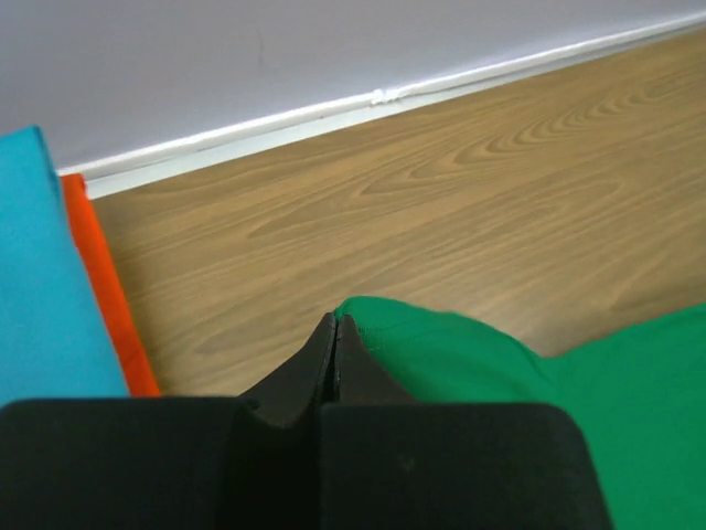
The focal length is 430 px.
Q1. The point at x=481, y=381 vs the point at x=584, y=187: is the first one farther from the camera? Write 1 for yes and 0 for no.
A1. 0

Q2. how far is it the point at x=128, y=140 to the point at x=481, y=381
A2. 32.2 centimeters

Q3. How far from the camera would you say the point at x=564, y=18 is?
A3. 41.8 centimeters

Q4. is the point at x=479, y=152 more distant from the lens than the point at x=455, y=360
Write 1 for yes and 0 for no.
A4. 1

